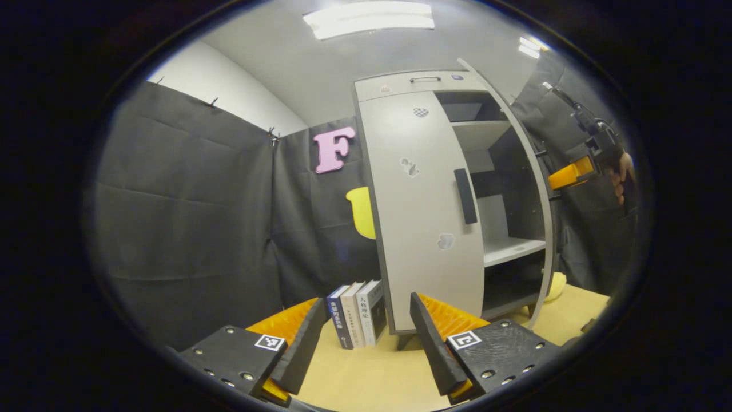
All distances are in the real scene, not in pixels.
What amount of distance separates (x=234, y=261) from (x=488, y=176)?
1.339m

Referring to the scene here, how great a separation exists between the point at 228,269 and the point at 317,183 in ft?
2.630

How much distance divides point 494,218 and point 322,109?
2991 millimetres

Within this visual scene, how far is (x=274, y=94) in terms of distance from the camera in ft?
6.383

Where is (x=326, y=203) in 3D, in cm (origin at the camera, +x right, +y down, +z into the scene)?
(-23.1, -3.3, 110.1)

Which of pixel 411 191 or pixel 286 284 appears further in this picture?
pixel 286 284

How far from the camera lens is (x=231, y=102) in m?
1.169

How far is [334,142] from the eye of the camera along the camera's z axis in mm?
1192

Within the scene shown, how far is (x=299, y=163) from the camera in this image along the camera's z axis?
120.3 centimetres

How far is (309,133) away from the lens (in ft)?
4.168

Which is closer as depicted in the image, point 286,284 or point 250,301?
point 250,301

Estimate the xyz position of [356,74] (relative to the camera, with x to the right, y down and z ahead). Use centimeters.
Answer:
(-10.8, -206.7, 184.4)

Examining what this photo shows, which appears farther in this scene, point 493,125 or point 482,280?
point 493,125

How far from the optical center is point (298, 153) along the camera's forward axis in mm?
1232

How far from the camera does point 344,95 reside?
228.0cm

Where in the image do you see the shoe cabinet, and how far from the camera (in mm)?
(412,86), 493 mm

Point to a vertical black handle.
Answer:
(465,195)

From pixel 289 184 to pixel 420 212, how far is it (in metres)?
0.992

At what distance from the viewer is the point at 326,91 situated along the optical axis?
2135 mm
